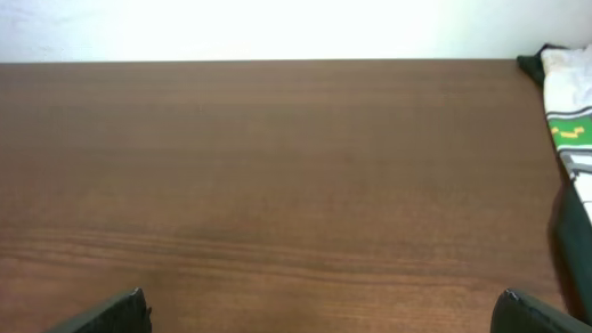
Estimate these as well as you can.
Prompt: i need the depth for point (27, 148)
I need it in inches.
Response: 18.2 in

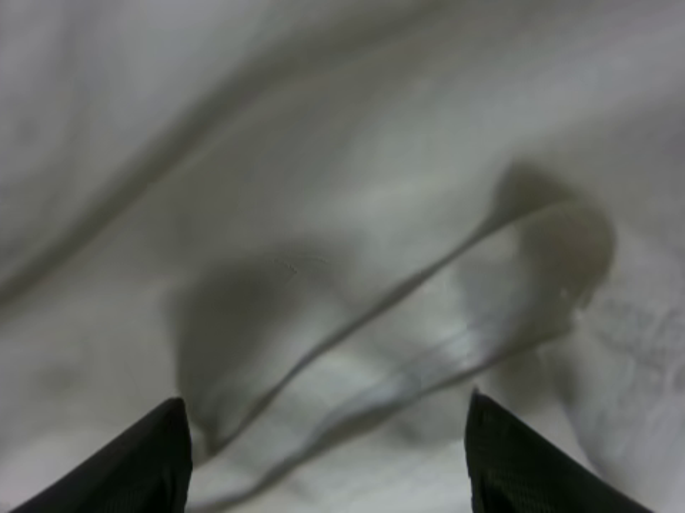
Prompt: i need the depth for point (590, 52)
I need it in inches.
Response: 3.1 in

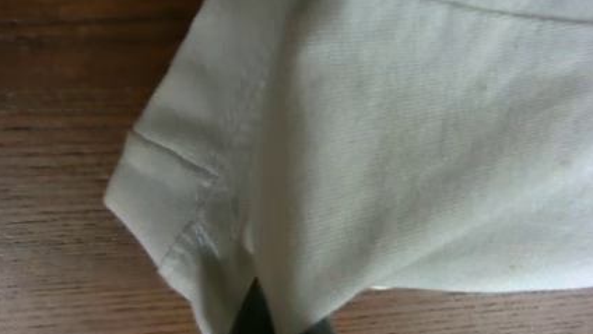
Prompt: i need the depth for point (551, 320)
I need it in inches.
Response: 5.3 in

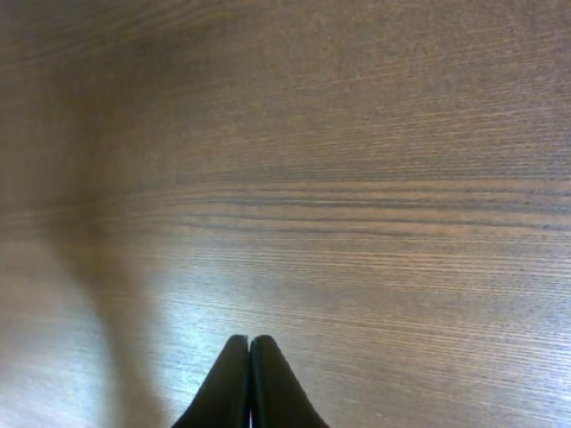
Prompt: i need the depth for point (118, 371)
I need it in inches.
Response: 15.6 in

